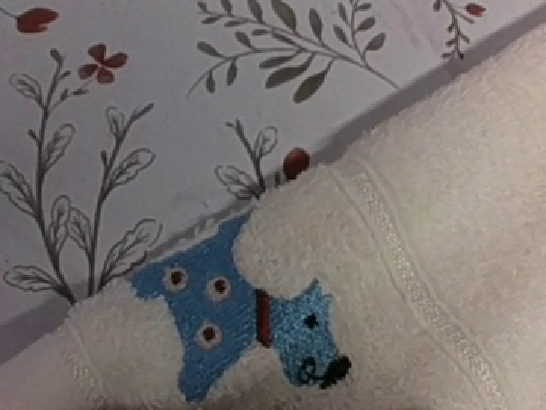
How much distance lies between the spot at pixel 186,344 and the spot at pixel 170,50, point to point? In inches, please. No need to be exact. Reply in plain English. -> 3 inches
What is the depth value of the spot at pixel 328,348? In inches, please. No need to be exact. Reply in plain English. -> 4 inches from the camera.
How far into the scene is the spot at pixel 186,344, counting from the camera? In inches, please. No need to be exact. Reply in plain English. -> 4 inches, roughly.
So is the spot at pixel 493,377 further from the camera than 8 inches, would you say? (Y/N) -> N
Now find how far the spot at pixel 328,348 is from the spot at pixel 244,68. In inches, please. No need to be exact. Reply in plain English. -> Best guess: 3 inches.
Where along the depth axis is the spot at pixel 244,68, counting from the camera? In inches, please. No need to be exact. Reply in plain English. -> It's about 5 inches away.
